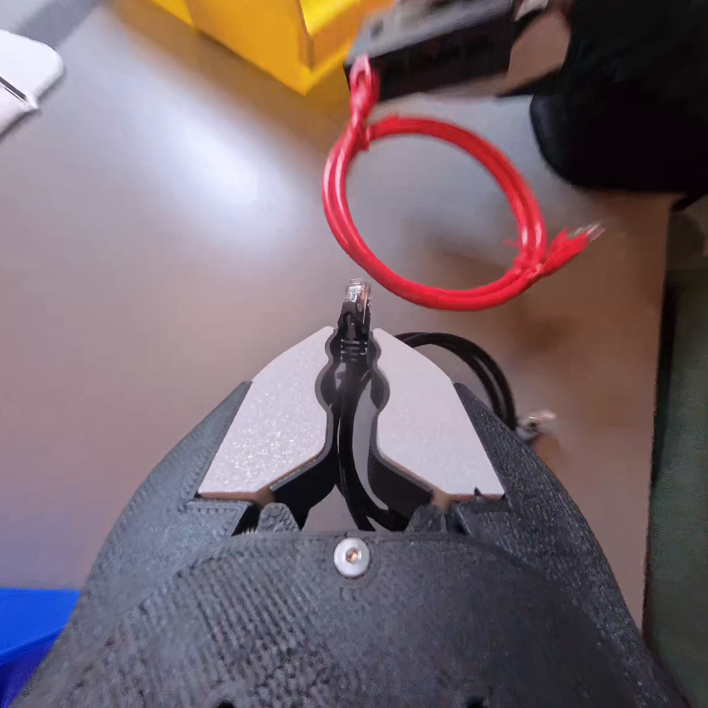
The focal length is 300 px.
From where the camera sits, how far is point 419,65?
155 millimetres

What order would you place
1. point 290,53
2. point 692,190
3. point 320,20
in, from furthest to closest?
point 692,190 → point 290,53 → point 320,20

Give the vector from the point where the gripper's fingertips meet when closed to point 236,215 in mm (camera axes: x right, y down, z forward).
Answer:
(-91, -99, 87)

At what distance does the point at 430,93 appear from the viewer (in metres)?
0.17

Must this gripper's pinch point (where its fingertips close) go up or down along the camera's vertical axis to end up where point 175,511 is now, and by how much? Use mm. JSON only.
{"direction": "down", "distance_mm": 41}

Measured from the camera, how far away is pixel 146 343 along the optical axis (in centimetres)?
19.8

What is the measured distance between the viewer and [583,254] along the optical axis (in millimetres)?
242

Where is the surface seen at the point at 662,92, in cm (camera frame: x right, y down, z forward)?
(22.8, -19.3, 21.9)

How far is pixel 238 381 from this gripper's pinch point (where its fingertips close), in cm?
9.5

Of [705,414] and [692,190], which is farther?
[692,190]

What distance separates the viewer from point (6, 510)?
165 mm

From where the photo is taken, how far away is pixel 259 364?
19.9cm

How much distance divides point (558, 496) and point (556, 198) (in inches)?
11.32

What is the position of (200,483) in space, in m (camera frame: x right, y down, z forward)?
(-0.034, 0.028, 0.065)

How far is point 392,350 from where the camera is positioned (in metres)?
0.11

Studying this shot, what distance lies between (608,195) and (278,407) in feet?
1.11

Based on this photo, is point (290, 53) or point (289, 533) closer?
point (289, 533)

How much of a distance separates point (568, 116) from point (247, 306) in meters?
0.31

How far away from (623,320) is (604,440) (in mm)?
95

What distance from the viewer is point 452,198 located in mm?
250

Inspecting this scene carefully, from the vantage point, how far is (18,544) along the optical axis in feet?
0.53

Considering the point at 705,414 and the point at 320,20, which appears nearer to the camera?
the point at 705,414

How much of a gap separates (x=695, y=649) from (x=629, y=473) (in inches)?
3.50

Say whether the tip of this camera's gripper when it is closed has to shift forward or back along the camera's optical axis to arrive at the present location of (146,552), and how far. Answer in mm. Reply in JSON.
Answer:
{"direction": "back", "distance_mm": 91}

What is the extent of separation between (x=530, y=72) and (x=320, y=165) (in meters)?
0.15

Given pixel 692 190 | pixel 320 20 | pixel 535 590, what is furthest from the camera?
pixel 692 190

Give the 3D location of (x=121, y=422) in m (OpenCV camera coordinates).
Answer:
(-0.143, 0.042, 0.183)
